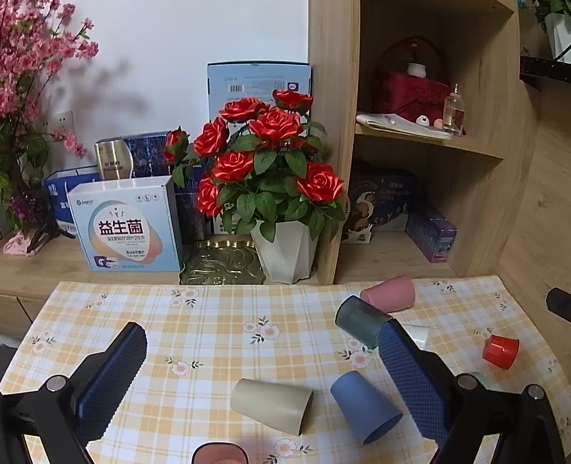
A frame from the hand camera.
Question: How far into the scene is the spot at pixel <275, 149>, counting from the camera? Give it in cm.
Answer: 43.7cm

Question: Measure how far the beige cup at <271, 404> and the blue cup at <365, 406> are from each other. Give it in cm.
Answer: 12.5cm

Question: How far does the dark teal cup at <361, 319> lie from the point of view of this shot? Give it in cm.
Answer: 48.3cm

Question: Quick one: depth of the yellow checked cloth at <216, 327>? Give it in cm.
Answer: 51.0cm

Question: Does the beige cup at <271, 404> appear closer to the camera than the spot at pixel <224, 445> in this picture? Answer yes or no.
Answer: no

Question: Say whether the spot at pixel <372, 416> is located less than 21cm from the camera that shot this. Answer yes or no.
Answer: no

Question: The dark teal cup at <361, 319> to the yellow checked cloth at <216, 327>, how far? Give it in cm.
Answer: 26.7cm

